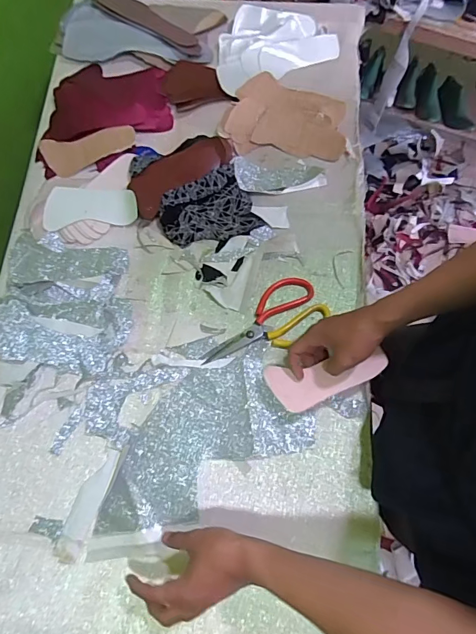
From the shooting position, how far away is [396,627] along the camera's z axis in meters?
0.32

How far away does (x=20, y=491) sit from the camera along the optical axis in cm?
57.8

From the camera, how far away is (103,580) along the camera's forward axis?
53.7cm

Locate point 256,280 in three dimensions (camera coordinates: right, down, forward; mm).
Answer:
(30, -60, 673)

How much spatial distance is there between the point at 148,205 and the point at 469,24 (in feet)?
3.16

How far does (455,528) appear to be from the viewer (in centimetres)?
37.9

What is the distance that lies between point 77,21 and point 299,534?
969 millimetres

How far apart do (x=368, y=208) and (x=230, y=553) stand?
1404mm

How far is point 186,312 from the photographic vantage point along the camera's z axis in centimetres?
66.1

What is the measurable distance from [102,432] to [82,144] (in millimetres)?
504

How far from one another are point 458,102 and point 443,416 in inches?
57.77

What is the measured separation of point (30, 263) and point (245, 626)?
611mm

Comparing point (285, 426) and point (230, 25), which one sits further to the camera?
point (230, 25)

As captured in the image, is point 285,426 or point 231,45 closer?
point 285,426

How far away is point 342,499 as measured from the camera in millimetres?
574

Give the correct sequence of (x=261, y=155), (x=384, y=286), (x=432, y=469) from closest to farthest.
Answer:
(x=432, y=469), (x=261, y=155), (x=384, y=286)

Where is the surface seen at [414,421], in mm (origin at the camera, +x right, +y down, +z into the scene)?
(195, 116, 454)

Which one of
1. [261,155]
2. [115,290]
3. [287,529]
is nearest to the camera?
[287,529]

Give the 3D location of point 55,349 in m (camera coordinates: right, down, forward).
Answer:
(-0.277, 0.049, 0.623)

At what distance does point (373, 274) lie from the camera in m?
1.51

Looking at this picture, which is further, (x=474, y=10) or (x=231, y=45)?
(x=474, y=10)

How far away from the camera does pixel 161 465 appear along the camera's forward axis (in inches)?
22.82

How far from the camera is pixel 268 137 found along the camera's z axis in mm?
756
